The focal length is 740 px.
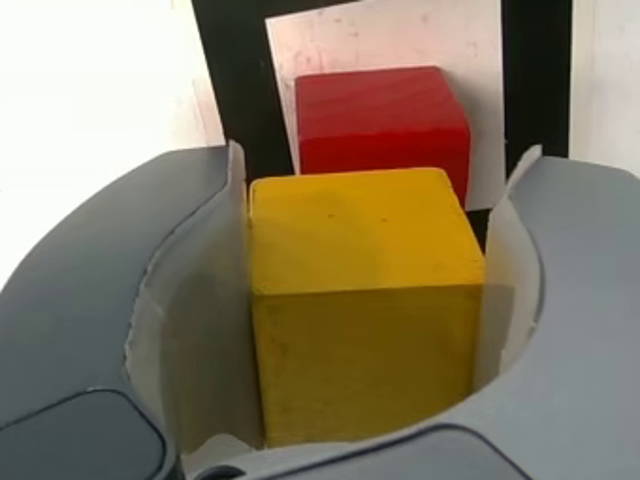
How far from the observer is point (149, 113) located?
0.682 ft

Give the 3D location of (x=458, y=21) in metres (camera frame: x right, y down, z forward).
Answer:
(0.036, -0.058, 0.197)

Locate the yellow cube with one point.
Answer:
(366,300)

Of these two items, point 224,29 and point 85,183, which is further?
point 85,183

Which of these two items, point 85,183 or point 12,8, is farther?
point 85,183

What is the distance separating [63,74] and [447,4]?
0.106 metres

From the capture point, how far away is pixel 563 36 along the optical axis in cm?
20.1

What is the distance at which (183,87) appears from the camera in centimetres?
20.4

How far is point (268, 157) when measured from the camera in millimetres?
217

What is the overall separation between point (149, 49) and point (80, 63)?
0.80 inches

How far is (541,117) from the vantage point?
21.4 centimetres

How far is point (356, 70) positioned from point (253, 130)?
0.112ft

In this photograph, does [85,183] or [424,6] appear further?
[85,183]

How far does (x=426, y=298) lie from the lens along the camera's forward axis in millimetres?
118

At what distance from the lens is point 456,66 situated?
0.205m

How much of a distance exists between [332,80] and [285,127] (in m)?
0.021

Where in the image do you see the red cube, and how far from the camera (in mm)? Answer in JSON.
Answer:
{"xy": [381, 125], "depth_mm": 174}

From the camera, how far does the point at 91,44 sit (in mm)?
195

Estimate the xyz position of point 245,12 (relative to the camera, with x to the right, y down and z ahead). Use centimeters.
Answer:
(-2.0, -6.1, 19.3)
